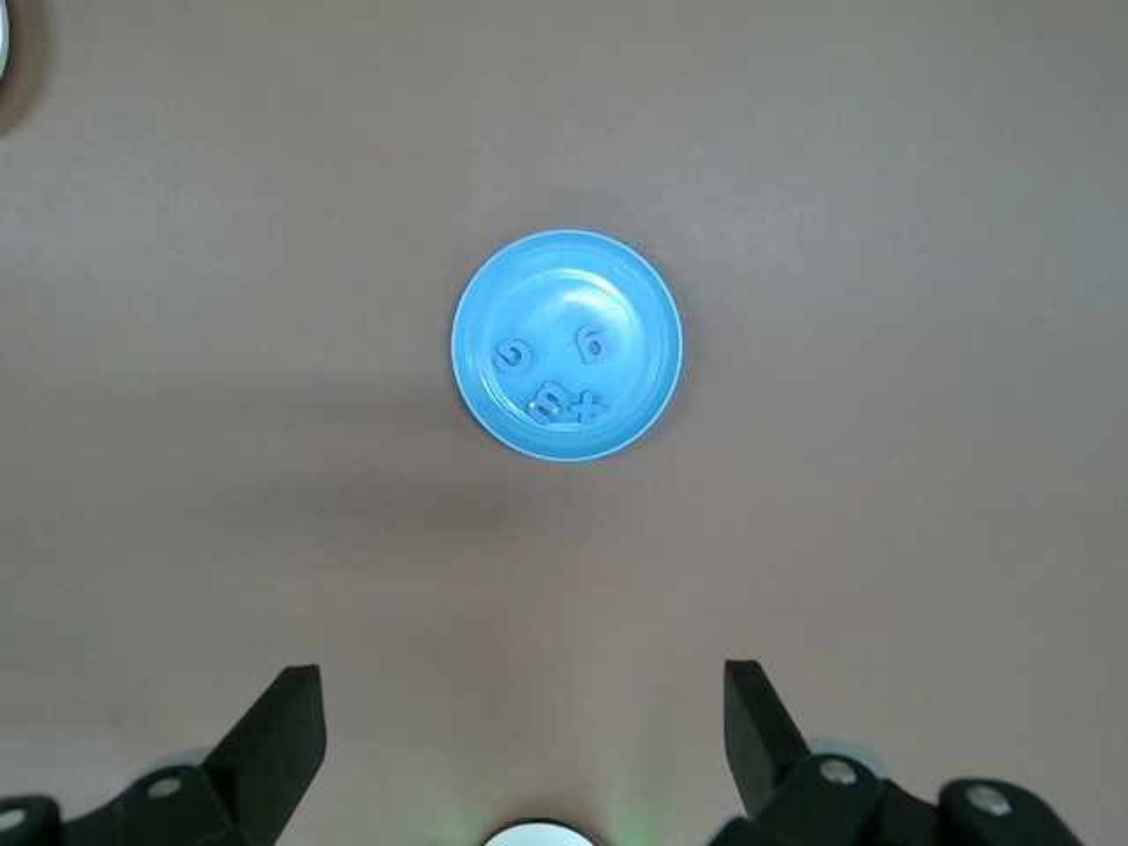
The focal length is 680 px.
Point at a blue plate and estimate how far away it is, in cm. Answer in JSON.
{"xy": [513, 291], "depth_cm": 59.0}
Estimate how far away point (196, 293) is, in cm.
60.6
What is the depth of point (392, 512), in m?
0.639
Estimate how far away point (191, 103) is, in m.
0.576
